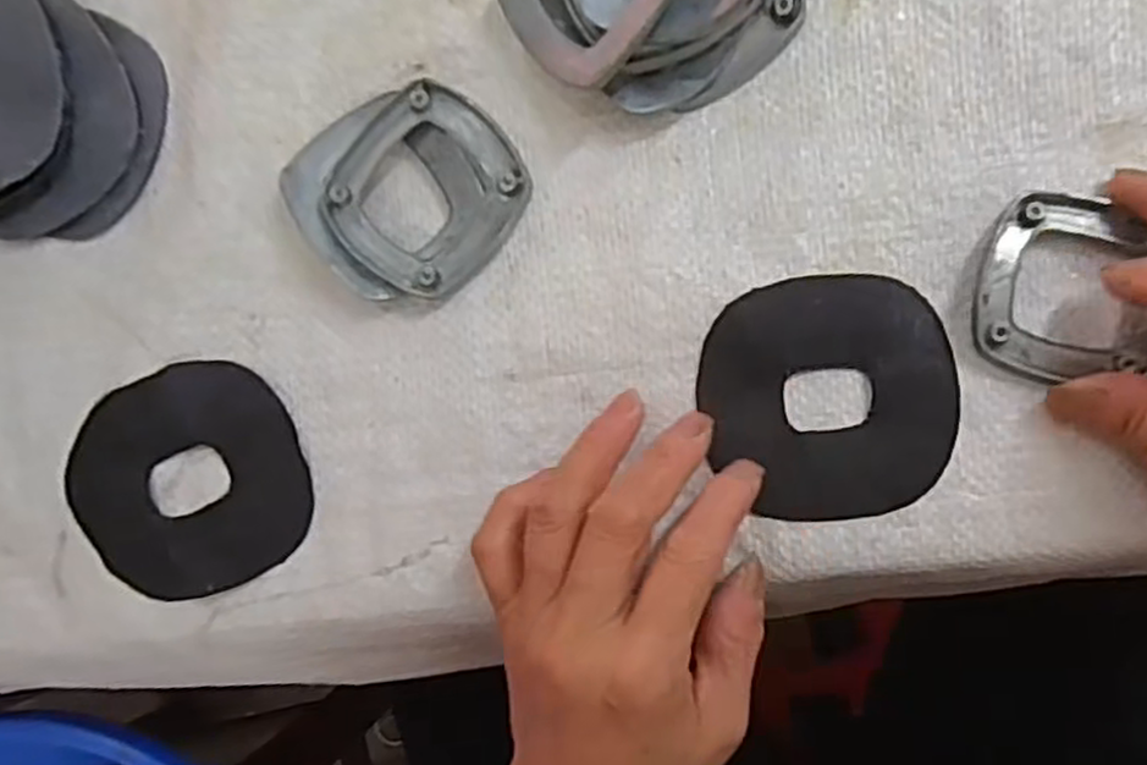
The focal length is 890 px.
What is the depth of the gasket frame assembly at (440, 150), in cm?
29.4
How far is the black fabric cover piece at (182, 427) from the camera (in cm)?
30.7
